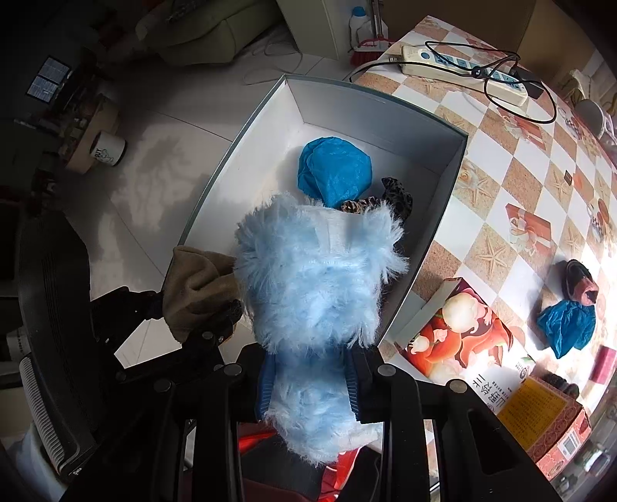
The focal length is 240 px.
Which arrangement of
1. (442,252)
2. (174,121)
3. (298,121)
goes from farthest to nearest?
(174,121)
(298,121)
(442,252)

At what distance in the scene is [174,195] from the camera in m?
1.070

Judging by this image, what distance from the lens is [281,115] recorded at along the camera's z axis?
24.5 centimetres

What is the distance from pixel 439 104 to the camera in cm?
25.5

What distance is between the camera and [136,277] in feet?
3.677

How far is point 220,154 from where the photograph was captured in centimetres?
100.8

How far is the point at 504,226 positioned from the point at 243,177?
332 mm

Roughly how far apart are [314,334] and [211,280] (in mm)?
98

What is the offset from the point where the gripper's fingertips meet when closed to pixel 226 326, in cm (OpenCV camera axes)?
(-5.8, 0.6, 2.1)

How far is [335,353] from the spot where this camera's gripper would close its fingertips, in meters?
0.035

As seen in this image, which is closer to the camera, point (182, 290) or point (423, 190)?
point (182, 290)

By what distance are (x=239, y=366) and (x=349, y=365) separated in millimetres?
42

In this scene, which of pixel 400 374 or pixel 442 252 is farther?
pixel 442 252

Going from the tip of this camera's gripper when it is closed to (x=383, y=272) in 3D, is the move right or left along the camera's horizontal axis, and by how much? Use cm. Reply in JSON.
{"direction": "right", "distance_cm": 2.9}

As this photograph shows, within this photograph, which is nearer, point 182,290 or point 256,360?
point 256,360

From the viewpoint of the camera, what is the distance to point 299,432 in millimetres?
98

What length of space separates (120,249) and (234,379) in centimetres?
165.3

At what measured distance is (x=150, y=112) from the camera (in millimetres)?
1244

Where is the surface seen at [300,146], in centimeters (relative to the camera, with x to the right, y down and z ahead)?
(-1.4, -15.9, 29.6)

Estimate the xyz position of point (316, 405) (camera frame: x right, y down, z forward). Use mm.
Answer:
(2, 66, 97)

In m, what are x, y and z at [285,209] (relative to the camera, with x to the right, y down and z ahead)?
(-0.010, -0.022, 0.096)

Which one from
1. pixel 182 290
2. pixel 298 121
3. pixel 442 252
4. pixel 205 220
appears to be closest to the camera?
pixel 182 290

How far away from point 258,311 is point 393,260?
60mm

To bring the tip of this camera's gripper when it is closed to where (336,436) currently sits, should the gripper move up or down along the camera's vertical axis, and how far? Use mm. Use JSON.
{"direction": "down", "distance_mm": 52}

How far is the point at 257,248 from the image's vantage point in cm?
9.5

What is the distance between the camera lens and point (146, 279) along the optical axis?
1092 mm
